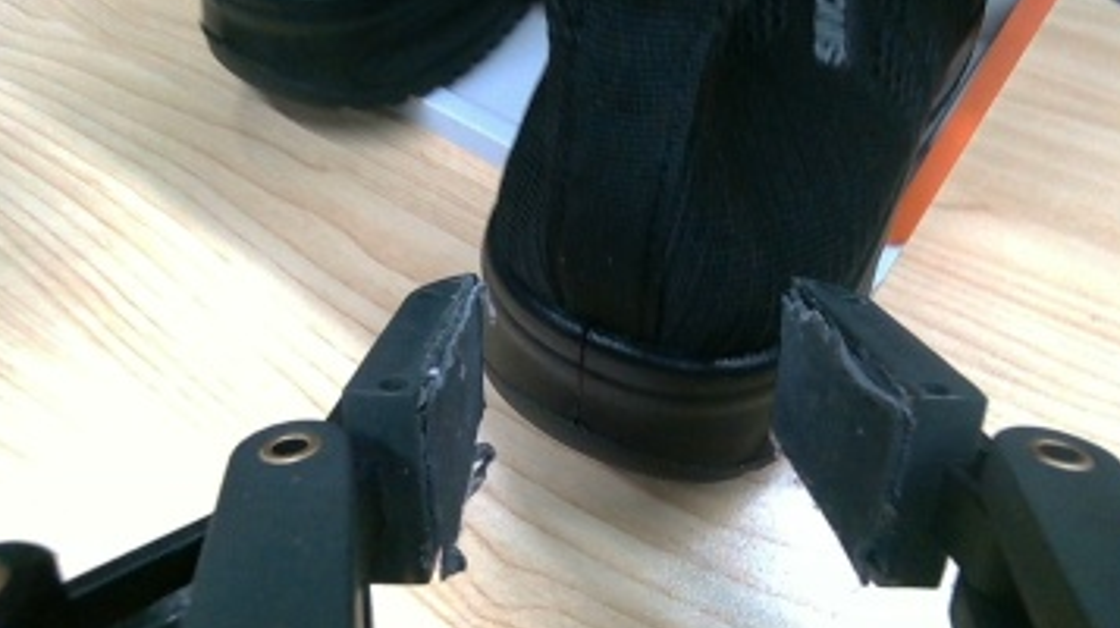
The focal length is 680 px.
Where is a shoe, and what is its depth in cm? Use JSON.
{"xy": [352, 17], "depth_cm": 19.1}
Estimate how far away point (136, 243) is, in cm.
20.6
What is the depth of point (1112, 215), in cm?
20.2
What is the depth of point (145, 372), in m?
0.18
